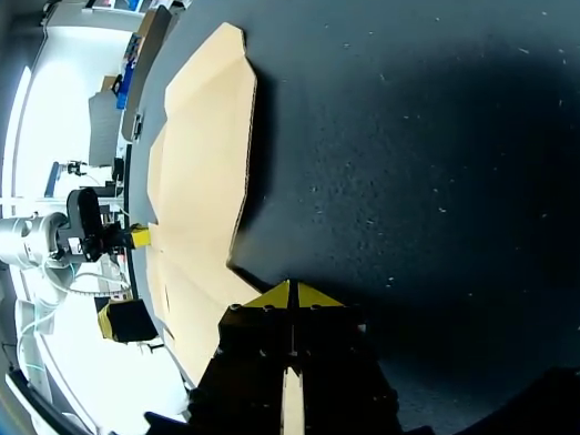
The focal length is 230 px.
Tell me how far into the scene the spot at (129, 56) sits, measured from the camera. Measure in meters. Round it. 1.96 m from the camera.
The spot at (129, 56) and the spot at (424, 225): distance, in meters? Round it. It's about 3.55 m.
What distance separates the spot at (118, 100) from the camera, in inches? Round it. Around 61 in.
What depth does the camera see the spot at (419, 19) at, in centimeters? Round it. It's 5 cm away.
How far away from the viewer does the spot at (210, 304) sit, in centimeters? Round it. Depth: 17 cm.
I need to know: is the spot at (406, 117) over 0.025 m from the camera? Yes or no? Yes
